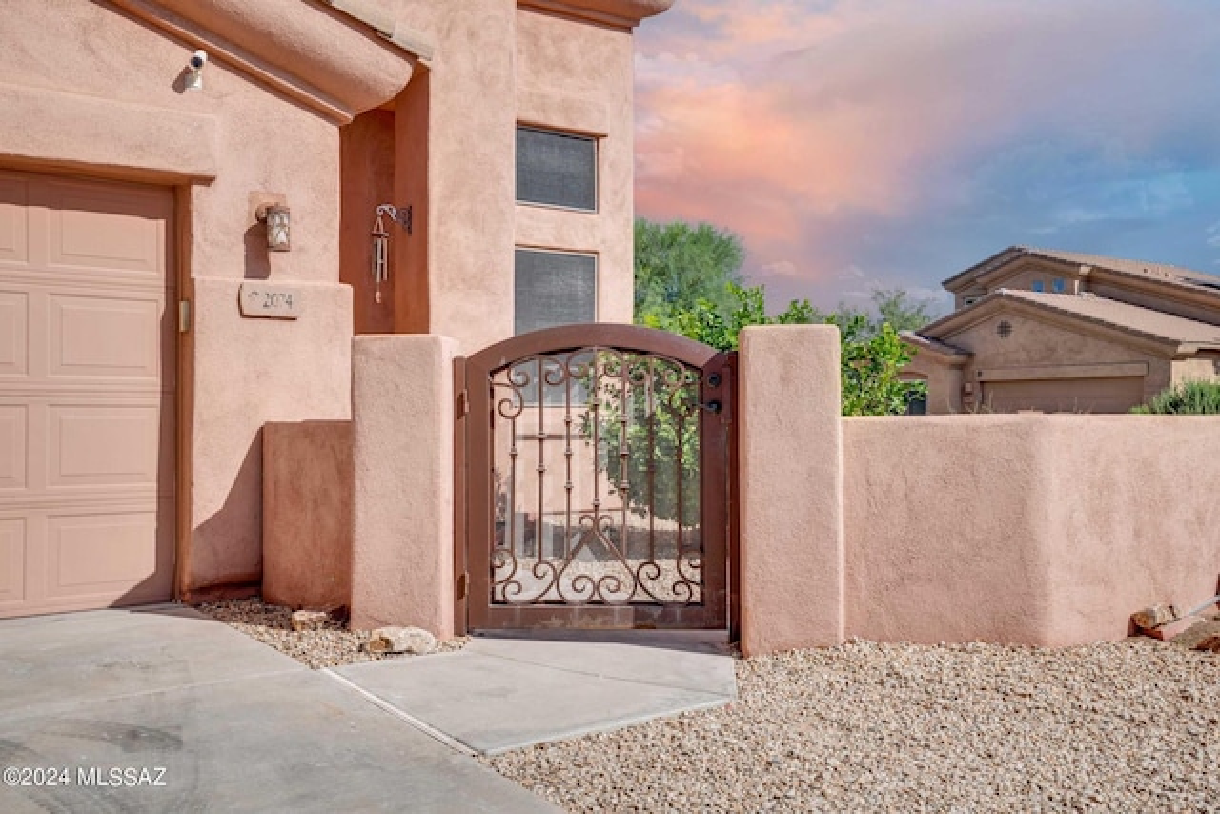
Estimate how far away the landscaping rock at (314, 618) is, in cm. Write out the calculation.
Opposite edges: (289, 620), (334, 620)
Real size ~ 27.4 cm
Size in pixels = 334 - 289 = 45 px
Focal length ~ 960 px
Distance from the camera = focal length * real size / size in pixels = 960 * 27.4 / 45 = 584.5 cm
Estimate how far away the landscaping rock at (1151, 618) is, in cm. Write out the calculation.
Opposite edges: (1130, 624), (1178, 612)
Real size ~ 31.3 cm
Size in pixels = sqrt((1178 - 1130)**2 + (624 - 612)**2) = 49 px
Distance from the camera = focal length * real size / size in pixels = 960 * 31.3 / 49 = 613.2 cm
